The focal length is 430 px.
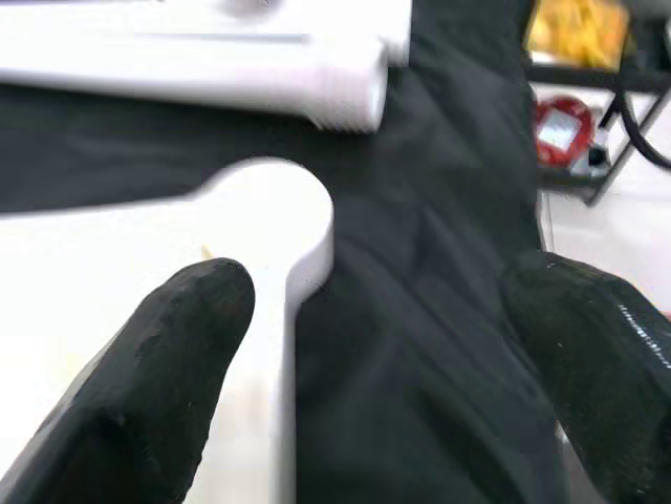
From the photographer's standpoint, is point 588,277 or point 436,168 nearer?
point 588,277

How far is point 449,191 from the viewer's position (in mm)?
229

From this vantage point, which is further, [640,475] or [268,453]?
[268,453]

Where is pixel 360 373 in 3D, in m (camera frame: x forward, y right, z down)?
(0.171, 0.007, 0.046)

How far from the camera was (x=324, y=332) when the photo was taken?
0.179m

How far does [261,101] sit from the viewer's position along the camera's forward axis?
0.793ft

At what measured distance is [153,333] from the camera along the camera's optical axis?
0.217 ft

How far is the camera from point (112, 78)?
253 mm

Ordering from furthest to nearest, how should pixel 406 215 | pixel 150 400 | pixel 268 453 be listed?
pixel 406 215, pixel 268 453, pixel 150 400

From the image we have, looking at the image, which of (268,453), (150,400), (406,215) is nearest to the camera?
(150,400)

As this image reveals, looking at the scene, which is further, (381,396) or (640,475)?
(381,396)

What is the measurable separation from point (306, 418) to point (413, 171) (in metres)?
0.143

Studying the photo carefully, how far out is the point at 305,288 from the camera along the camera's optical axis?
0.603 ft

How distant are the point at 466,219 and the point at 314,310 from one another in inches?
3.71

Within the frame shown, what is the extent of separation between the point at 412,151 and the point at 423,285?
0.290ft

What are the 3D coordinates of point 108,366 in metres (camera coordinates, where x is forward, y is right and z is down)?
(0.061, -0.034, 0.015)

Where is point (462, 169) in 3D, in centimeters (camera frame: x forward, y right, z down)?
(23.9, 6.9, -5.1)

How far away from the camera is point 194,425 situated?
7.1cm

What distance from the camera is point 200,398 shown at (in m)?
0.073

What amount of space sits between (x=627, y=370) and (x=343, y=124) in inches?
8.31

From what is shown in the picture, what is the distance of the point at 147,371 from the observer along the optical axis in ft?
0.202

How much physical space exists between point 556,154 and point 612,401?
116.2 centimetres

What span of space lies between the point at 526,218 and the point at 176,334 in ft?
0.657
